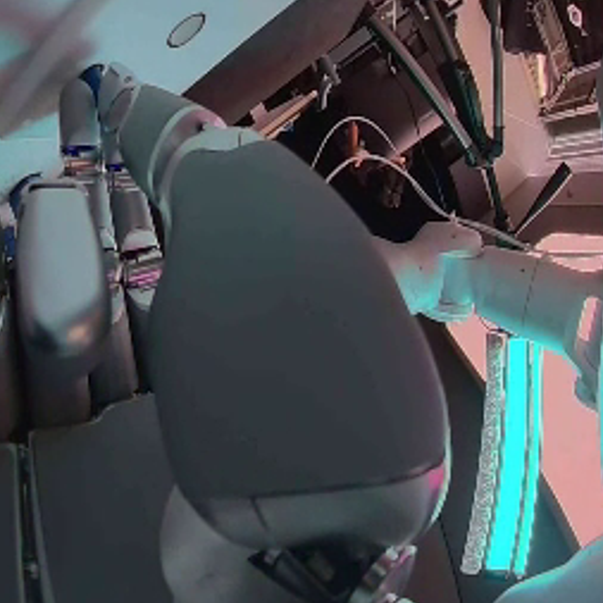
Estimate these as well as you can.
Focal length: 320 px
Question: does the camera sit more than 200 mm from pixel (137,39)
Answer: No

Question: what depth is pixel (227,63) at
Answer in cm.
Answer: 23.7 cm

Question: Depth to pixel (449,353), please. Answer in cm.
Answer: 218.5 cm

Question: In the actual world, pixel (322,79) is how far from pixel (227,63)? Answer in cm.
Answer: 115.7 cm

